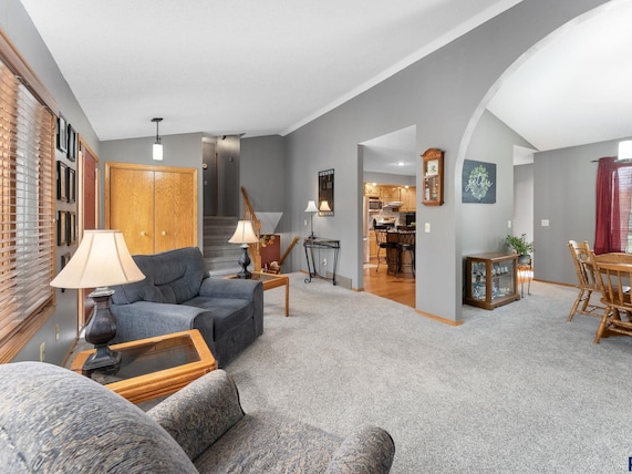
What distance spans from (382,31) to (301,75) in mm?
1146

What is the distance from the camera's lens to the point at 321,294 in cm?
508

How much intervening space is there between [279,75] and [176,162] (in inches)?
100

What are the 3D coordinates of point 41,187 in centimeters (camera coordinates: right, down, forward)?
(-185, -33, 225)

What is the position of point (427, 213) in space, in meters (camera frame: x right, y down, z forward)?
(1.34, -0.29, 3.89)

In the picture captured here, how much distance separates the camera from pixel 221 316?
2.62 meters

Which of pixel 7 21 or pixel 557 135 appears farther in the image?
pixel 557 135

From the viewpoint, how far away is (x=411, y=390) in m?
2.28

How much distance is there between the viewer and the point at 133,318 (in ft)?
7.97

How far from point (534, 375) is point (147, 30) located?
3.92 metres

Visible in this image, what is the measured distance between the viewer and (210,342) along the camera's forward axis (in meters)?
2.38

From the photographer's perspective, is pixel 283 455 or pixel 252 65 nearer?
pixel 283 455

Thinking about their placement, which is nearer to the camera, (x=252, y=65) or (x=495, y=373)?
(x=495, y=373)

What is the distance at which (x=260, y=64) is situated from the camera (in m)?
3.45

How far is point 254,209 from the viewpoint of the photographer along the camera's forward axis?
7.22m

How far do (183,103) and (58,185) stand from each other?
200 cm

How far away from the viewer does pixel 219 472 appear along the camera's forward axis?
3.36 ft

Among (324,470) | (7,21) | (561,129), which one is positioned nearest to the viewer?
(324,470)

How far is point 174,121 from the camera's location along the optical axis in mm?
4763

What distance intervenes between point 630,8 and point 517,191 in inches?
211

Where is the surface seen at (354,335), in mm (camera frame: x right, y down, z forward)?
(402, 1006, 3355)

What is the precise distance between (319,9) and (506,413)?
3.23 m

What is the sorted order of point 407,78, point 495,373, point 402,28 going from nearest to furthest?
point 495,373 < point 402,28 < point 407,78
